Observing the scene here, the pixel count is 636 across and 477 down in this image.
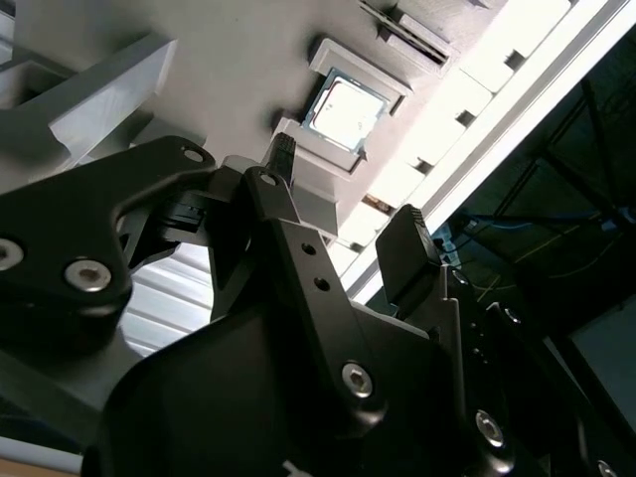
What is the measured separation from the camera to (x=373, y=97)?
0.713 ft

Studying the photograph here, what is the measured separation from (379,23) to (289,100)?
6.4 centimetres

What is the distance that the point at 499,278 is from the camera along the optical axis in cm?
142.2

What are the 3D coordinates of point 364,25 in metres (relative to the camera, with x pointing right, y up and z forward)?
(0.025, 0.112, 0.207)

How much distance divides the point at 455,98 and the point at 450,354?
0.637ft

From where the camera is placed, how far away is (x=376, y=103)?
0.219 metres

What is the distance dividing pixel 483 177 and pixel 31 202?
26.2 centimetres

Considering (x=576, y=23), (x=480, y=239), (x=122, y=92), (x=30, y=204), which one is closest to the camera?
(x=30, y=204)

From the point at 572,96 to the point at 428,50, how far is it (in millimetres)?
1082

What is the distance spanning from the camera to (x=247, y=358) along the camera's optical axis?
0.069m

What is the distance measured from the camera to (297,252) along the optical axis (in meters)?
0.089

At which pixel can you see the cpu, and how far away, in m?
(345, 110), 0.221 m

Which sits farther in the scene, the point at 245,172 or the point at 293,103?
the point at 293,103

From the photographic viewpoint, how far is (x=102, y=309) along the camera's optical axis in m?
0.061

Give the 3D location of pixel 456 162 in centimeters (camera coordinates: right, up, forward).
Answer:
(9.4, 5.0, 26.4)

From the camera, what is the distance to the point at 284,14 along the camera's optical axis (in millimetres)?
203

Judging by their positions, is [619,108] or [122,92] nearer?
[122,92]

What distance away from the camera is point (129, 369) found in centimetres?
6.5
